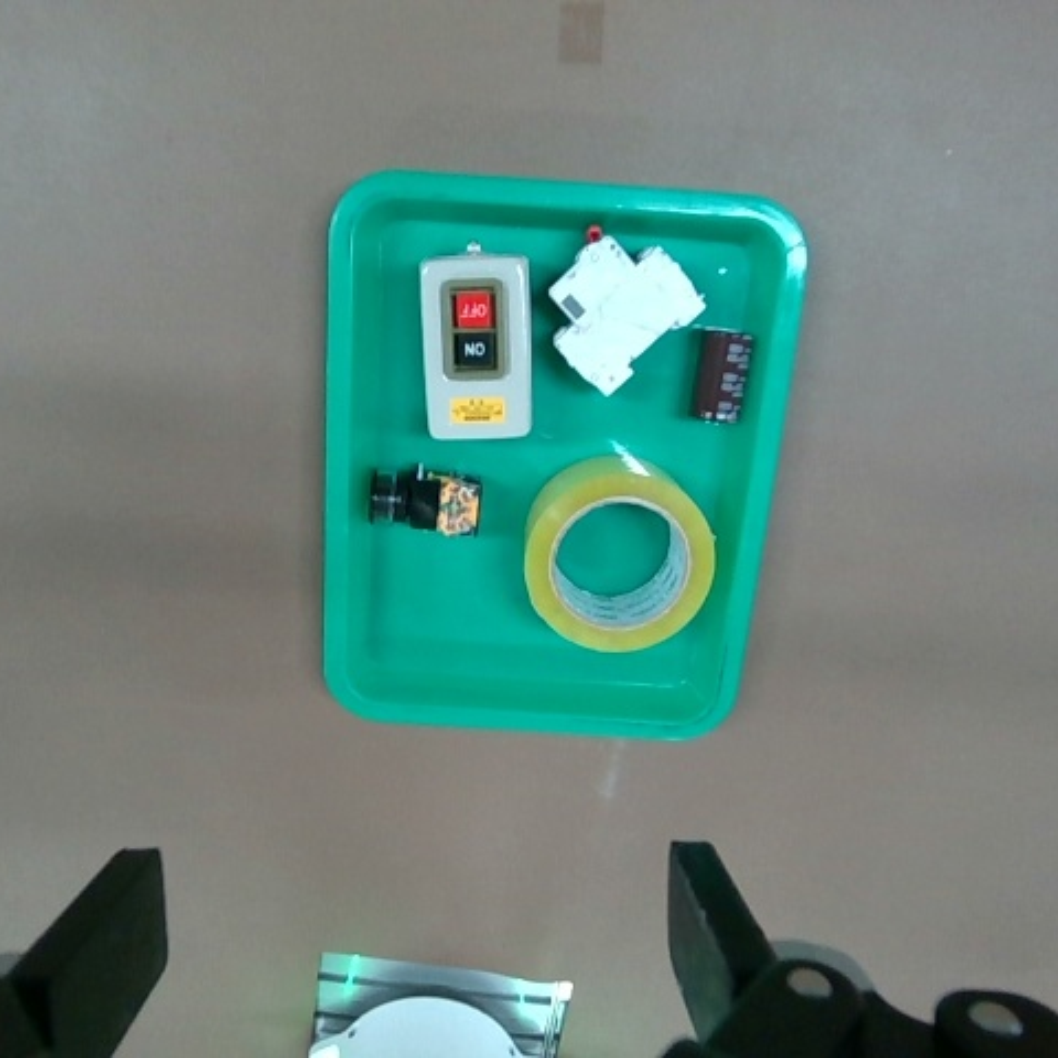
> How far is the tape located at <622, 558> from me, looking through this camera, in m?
0.545 metres
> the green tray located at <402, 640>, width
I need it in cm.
26.3 centimetres
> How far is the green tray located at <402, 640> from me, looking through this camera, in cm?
56.5 centimetres
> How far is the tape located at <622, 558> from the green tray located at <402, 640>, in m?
0.153 metres
